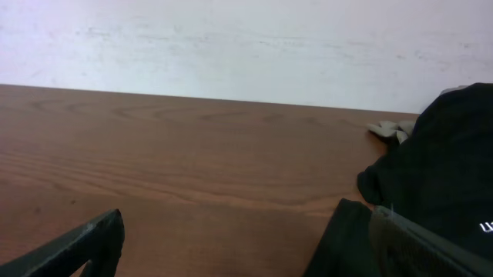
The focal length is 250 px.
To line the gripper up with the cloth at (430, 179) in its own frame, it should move 8.2 in to the right and 3.5 in down.
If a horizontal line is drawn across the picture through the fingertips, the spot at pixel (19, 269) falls below it.
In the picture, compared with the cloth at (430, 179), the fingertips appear lower.
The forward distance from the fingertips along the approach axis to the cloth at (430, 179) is 6.4 in.
